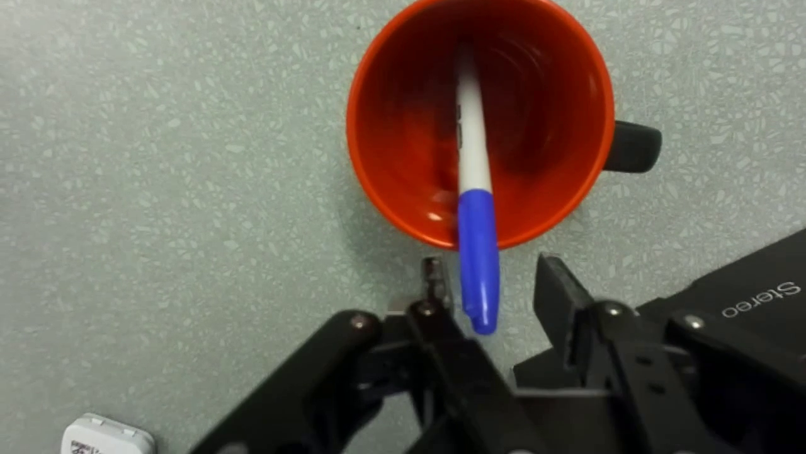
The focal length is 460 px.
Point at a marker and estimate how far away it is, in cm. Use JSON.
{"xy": [480, 272], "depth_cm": 15.2}
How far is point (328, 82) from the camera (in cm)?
24.2
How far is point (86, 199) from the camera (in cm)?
27.7
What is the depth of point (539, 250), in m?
0.263
